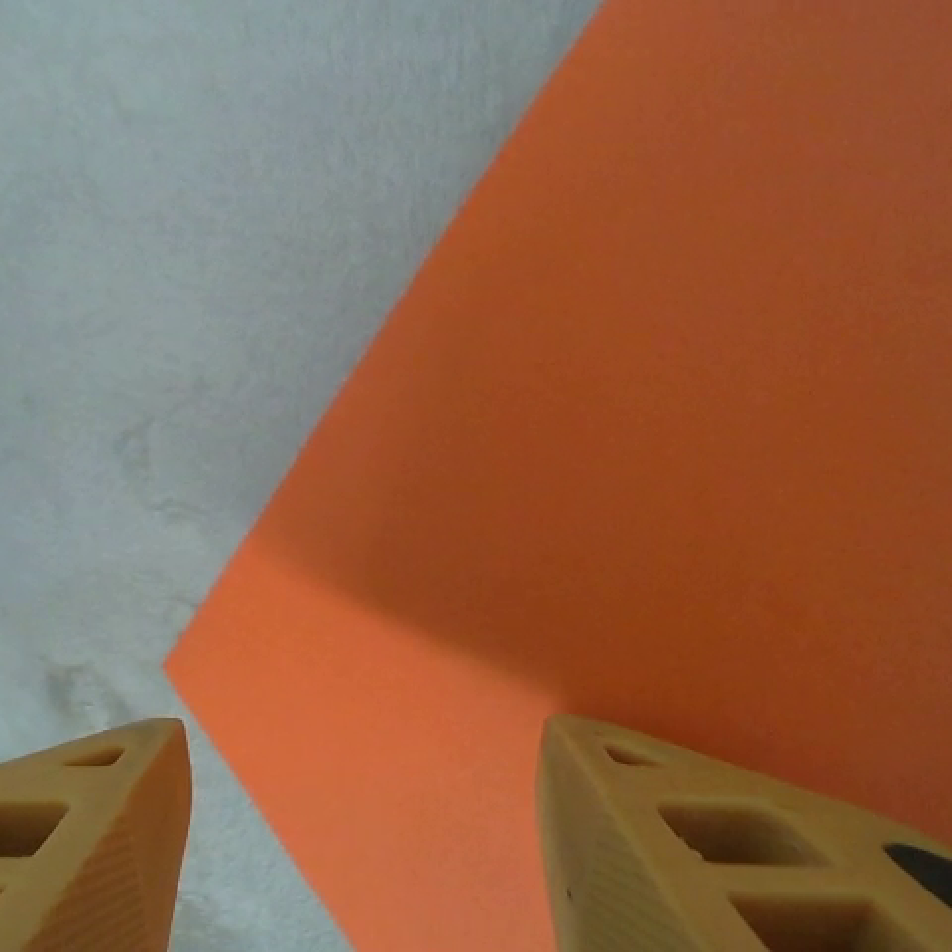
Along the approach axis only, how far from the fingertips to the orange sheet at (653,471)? ~0.008 metres.
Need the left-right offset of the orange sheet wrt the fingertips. Right 0.031 metres.
